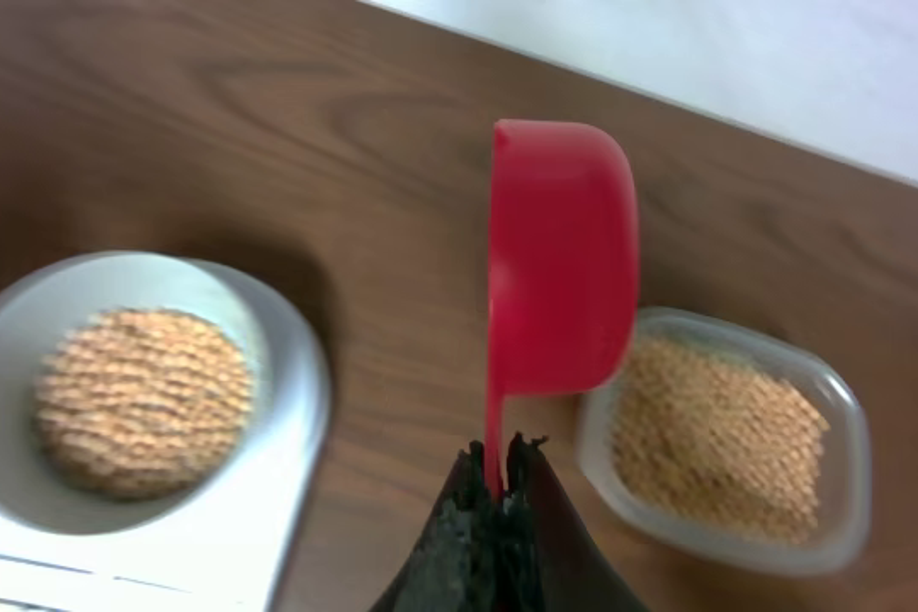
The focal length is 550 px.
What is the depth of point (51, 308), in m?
0.245
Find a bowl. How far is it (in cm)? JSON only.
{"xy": [784, 362], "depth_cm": 32.2}
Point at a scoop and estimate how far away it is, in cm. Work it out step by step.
Location: (565, 213)
Opposite edges: (490, 309), (633, 312)
Span in the image = sqrt((633 - 490)^2 + (312 - 309)^2) = 143 px
True span ≈ 2.8 cm
Depth = focal length * true span / span in the image = 550 * 2.8 / 143 = 10.8 cm
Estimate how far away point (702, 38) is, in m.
0.393
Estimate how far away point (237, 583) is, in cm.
27.0
